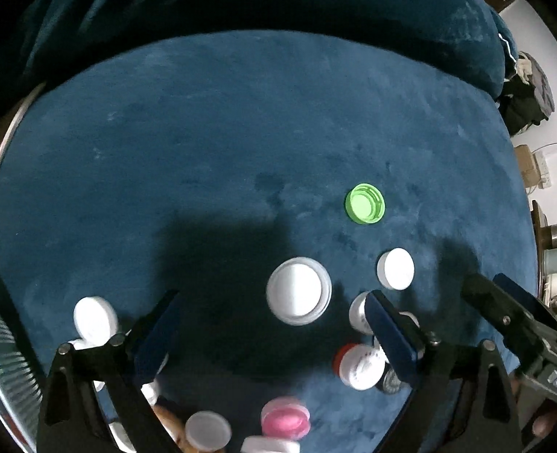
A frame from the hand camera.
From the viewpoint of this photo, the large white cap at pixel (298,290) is 14.6 centimetres away.
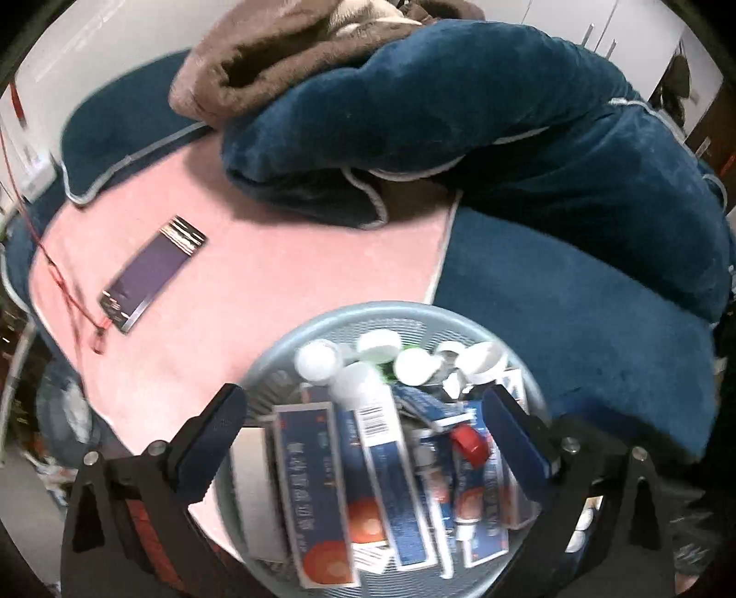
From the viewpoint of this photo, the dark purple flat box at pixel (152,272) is 27.3 centimetres away.
